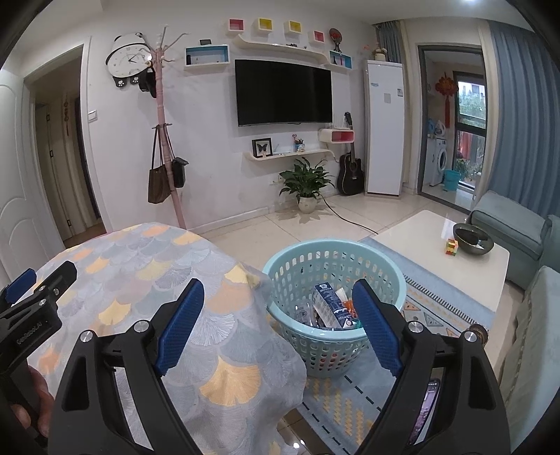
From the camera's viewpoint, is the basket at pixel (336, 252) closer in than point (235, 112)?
Yes

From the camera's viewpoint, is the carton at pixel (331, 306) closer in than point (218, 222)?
Yes

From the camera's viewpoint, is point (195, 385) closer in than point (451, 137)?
Yes

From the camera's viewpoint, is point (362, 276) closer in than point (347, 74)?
Yes

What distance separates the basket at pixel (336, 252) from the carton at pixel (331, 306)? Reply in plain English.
Approximately 0.128 meters.

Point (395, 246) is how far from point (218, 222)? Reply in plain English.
I'd say 1.532 meters.

